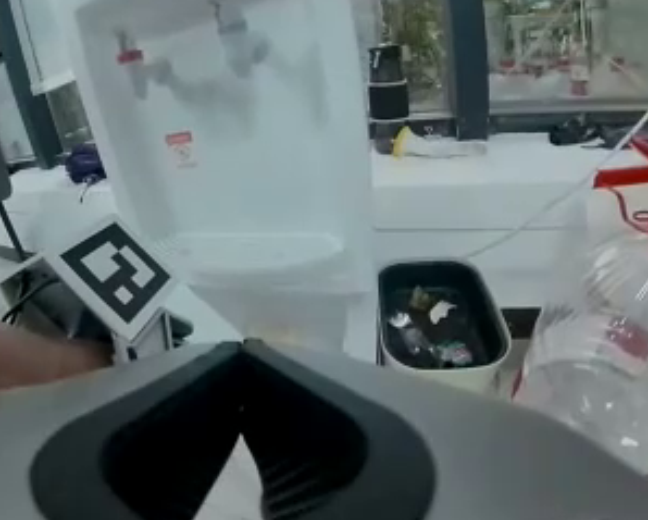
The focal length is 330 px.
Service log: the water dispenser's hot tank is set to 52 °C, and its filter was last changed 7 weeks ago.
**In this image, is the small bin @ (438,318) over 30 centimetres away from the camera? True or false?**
true

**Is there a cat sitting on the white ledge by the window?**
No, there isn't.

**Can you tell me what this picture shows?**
A gripper's view of a white water dispenser beside a bin holding some trash, with a black-and-white square marker on the left, clear plastic on the right and windows behind.

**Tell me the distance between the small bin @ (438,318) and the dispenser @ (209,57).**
58.3 centimetres

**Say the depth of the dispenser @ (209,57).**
25.7 centimetres

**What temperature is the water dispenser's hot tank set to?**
52 °C

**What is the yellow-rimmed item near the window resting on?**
The white ledge

